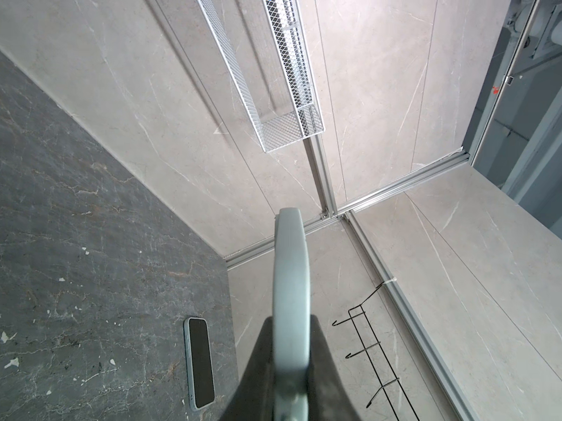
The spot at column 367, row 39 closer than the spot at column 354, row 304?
Yes.

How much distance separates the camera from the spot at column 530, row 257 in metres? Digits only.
0.609

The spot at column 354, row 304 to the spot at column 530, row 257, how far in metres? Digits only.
0.481

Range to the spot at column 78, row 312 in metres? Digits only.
0.320

